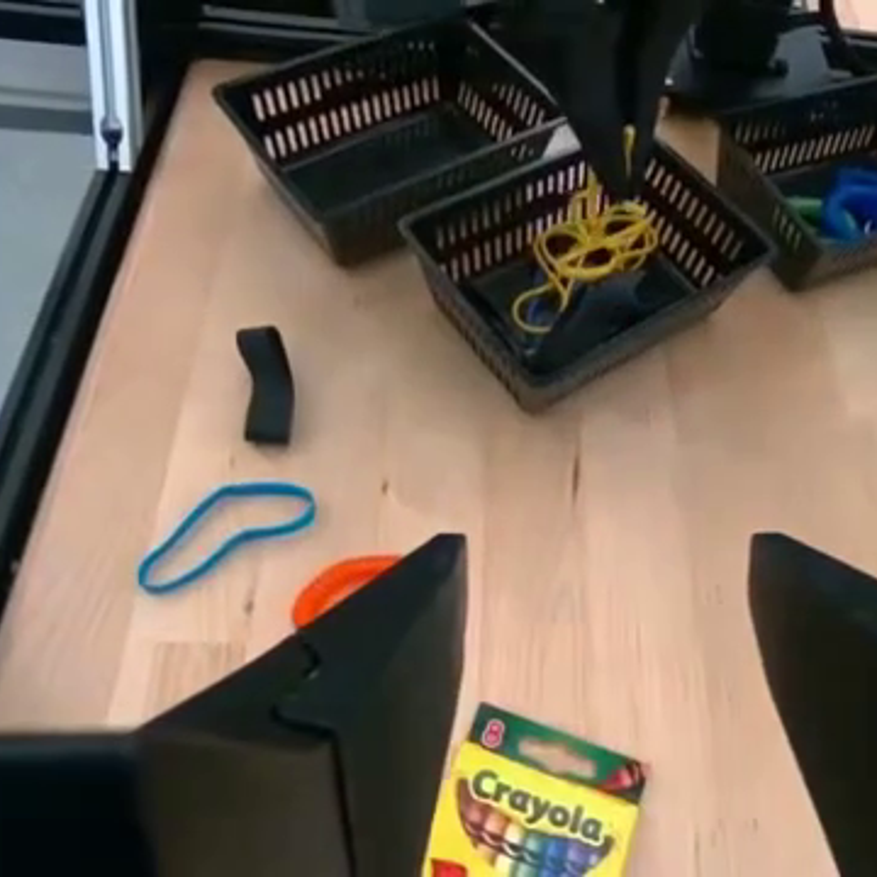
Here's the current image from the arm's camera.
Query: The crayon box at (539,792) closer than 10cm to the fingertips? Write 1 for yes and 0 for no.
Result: 0
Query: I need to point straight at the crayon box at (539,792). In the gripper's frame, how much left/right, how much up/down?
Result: left 1.3cm, down 17.2cm
